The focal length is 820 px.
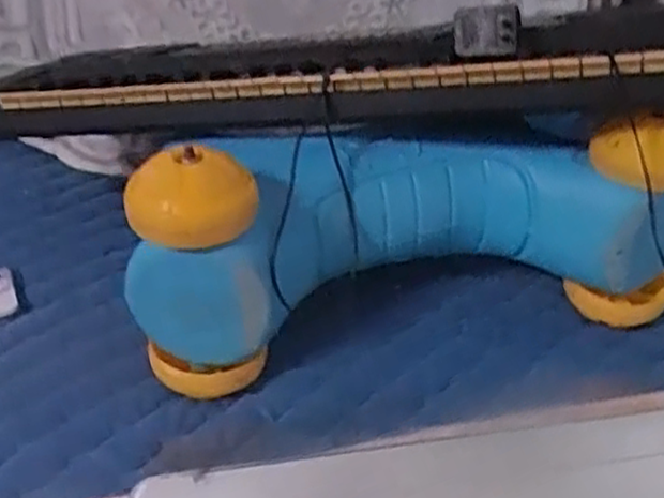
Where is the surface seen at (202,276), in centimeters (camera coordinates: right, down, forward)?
(-10.0, 2.2, 63.9)

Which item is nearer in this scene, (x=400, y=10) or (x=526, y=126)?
(x=526, y=126)

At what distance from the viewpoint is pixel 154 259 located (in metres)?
0.625

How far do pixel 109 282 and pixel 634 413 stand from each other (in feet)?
1.645

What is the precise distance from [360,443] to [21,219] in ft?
1.527

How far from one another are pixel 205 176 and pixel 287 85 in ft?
0.551

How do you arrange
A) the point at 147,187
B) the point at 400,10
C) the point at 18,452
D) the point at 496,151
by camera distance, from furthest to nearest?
the point at 400,10
the point at 496,151
the point at 18,452
the point at 147,187

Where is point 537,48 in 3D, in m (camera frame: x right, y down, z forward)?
(0.186, -0.182, 0.739)

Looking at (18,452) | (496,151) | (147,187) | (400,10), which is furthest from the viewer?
(400,10)

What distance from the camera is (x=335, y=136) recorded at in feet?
2.367

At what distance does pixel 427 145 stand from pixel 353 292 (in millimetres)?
152

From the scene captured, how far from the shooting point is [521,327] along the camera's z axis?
80.2 centimetres

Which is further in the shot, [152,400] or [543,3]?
[543,3]

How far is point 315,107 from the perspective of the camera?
70.4cm

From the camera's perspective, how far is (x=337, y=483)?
0.599m

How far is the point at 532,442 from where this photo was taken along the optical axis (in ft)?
2.086

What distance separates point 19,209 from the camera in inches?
35.82

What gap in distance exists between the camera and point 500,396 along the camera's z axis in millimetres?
737

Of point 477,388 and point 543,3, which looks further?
point 543,3

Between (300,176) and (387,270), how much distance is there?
159mm

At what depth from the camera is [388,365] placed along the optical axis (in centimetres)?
71.6

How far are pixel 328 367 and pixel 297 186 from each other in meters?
0.159

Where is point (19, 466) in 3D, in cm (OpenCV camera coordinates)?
(-24.5, 17.1, 65.2)
